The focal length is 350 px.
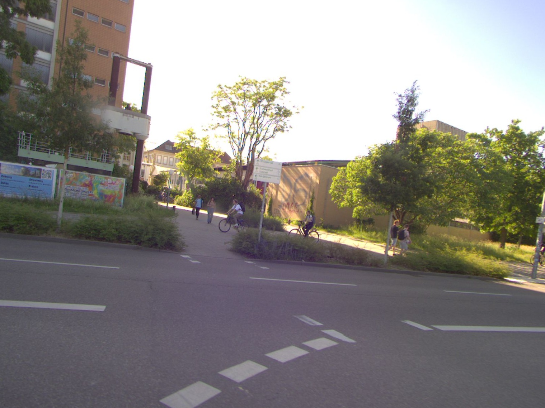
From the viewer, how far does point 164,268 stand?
8314 millimetres

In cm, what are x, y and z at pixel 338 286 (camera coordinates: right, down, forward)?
(167, 203, 901)

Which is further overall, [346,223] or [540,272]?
[346,223]

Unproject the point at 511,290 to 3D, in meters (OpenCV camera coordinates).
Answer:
(8.64, 3.04, 13.16)

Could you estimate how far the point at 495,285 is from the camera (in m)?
14.3

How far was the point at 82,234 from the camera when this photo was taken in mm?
10271

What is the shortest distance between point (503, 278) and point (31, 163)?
24.2 meters

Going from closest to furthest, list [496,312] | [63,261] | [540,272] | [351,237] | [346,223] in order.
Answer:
[63,261] < [496,312] < [540,272] < [351,237] < [346,223]

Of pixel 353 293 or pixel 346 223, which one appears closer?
pixel 353 293

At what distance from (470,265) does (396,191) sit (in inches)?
211

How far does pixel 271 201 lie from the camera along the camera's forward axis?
127 feet

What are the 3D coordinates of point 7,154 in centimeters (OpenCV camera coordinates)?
(-1849, -329, 2396)

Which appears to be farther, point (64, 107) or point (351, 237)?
point (351, 237)

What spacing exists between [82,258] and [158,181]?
59972 mm

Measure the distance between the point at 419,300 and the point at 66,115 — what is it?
10.7 meters

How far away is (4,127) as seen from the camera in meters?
24.0

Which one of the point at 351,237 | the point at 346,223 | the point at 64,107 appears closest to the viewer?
the point at 64,107

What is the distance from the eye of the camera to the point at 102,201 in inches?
767

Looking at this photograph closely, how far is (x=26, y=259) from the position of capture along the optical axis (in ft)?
23.6

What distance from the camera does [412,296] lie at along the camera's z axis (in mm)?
9006

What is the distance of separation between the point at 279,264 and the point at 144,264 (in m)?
4.94

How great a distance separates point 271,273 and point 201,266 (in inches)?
75.3

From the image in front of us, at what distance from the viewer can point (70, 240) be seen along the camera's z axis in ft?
32.6
